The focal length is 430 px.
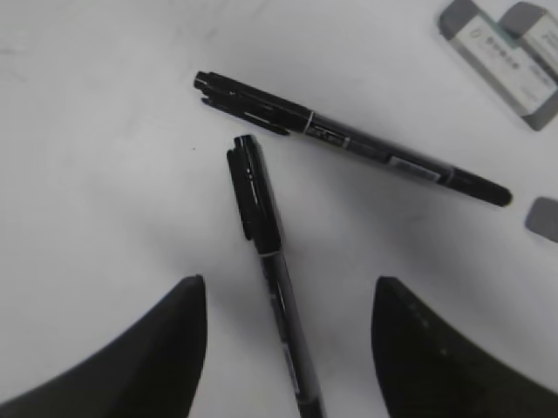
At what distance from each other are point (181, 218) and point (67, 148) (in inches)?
2.19

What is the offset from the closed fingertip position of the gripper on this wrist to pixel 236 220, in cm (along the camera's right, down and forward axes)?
(-2.1, -2.4, 6.5)

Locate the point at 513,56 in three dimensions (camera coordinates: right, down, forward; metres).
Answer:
(0.095, -0.056, 0.175)

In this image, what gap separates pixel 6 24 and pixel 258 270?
14.7cm

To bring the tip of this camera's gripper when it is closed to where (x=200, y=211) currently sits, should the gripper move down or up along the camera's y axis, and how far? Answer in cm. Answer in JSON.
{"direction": "up", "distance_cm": 2.8}

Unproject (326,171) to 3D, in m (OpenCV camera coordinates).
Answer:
(0.020, -0.009, 0.184)

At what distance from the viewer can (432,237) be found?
0.188 metres

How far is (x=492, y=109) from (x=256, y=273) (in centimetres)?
12.4

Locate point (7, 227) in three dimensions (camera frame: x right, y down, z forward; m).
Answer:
(-0.115, 0.015, 0.183)

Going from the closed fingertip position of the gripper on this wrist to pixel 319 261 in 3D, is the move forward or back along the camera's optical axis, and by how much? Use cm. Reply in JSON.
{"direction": "forward", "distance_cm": 6.7}

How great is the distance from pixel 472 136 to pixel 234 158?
0.337 feet

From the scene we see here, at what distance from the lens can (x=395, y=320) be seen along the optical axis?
98 mm

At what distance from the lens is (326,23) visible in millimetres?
181

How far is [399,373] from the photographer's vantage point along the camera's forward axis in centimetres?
9.7

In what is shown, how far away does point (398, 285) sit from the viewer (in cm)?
11.1

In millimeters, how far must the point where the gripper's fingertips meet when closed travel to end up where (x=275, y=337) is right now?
74

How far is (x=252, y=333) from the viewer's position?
0.188 metres

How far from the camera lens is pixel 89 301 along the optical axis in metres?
0.186

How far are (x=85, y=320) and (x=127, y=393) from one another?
135mm

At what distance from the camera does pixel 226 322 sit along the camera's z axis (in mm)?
187

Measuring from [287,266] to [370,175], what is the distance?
0.053 metres

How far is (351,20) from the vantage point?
0.181 metres
